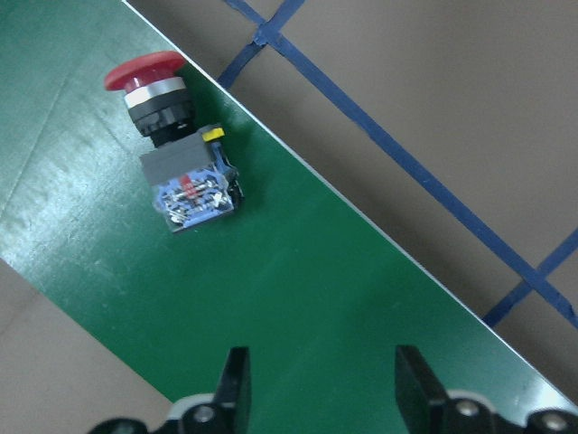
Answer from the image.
TCP delta to the green belt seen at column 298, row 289:
Left: 0.8 centimetres; up: 1.2 centimetres; forward: 6.6 centimetres.
the red-capped black-grey push-button L/R of the jaws:
Left.
fingertips to the red-capped black-grey push-button along approach axis:
4.5 centimetres.
Wrist image vertical direction from the tool axis for the red-capped black-grey push-button:
Up.
